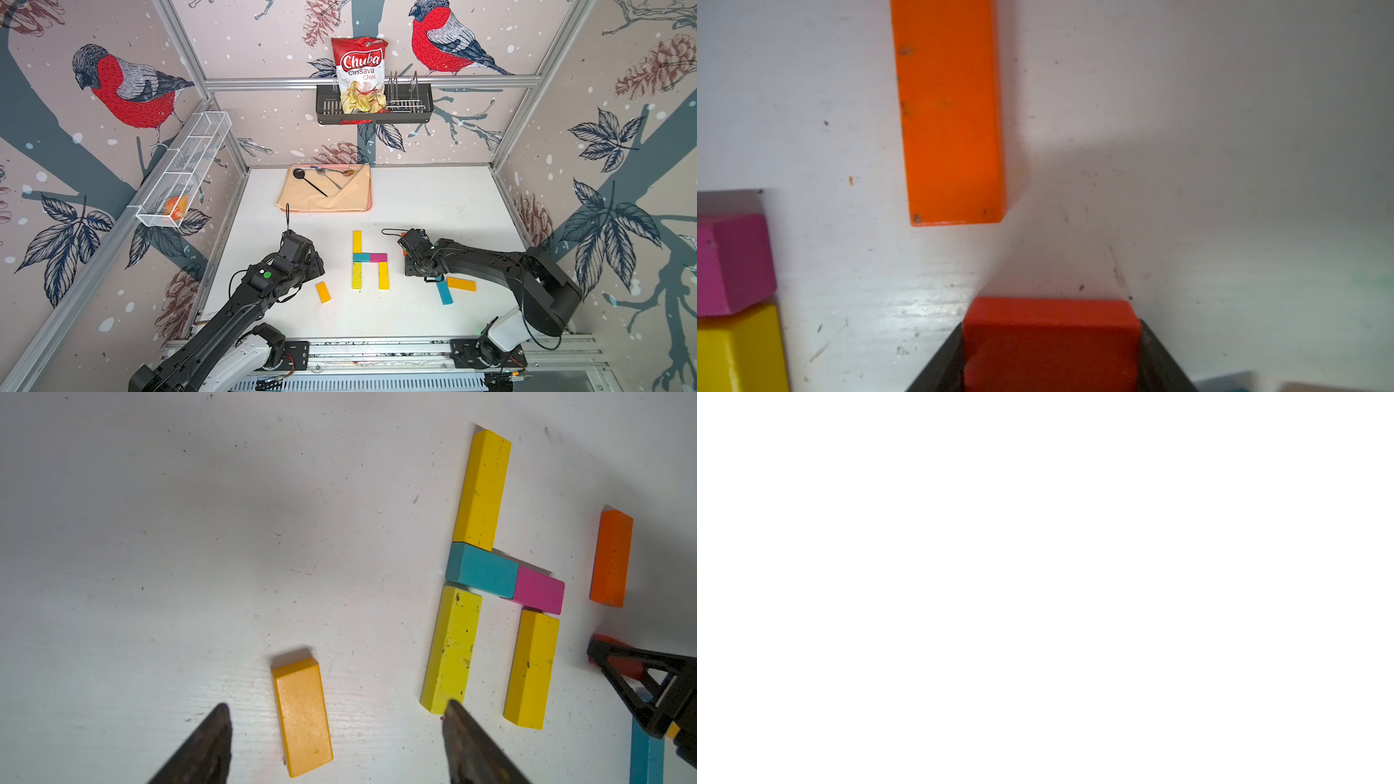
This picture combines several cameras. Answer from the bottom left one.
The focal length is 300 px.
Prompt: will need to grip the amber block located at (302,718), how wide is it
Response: Roughly 1.1 in.

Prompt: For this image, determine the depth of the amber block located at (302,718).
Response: The depth is 7.2 in.

